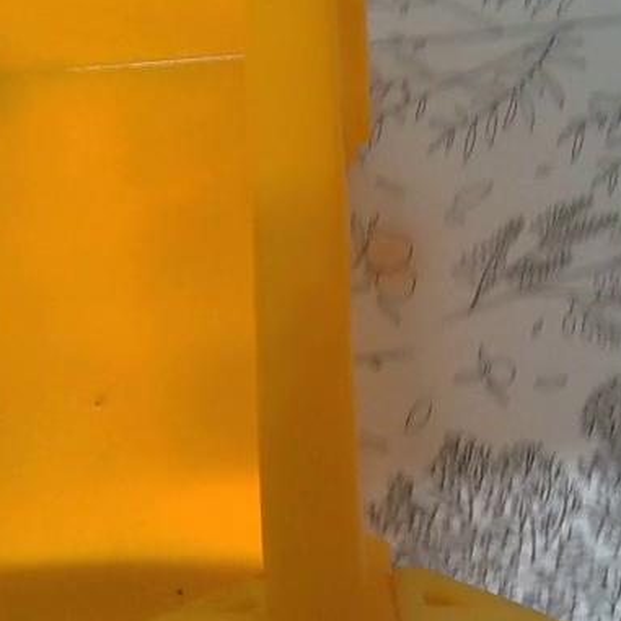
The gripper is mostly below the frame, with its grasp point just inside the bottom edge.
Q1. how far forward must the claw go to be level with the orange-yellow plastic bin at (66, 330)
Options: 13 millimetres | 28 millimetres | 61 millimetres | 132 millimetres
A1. 61 millimetres

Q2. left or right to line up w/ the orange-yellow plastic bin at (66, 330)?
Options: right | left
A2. left

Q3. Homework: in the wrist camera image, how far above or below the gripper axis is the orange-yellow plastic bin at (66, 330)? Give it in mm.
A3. 18 millimetres up

